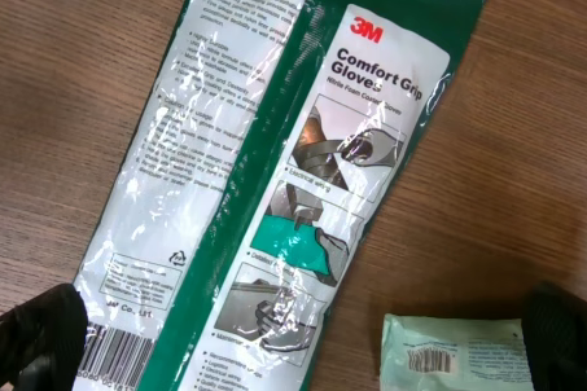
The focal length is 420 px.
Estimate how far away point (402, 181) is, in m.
0.23
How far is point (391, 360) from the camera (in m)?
0.23
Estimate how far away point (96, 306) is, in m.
0.21
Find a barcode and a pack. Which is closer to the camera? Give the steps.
Barcode: at (429, 359), depth ≈ 22.8 cm
Pack: at (332, 11), depth ≈ 20.7 cm
Depths: 20.7 < 22.8
Closer: pack
